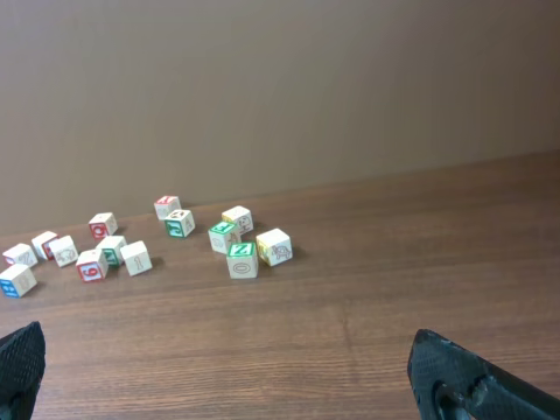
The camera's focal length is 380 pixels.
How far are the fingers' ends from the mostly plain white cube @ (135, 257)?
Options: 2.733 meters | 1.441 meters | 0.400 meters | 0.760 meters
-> 0.400 meters
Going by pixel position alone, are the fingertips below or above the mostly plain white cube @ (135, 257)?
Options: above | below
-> below
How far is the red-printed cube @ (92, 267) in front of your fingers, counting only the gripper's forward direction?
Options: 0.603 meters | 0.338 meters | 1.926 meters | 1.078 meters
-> 0.338 meters
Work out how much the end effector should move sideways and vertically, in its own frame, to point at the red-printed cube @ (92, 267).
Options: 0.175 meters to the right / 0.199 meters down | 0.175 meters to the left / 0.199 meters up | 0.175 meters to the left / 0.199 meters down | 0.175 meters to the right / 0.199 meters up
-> 0.175 meters to the left / 0.199 meters down
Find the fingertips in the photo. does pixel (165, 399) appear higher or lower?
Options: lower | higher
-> lower
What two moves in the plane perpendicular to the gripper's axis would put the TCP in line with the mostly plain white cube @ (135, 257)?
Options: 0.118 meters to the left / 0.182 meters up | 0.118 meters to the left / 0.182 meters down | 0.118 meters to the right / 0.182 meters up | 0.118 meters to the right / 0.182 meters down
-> 0.118 meters to the left / 0.182 meters down
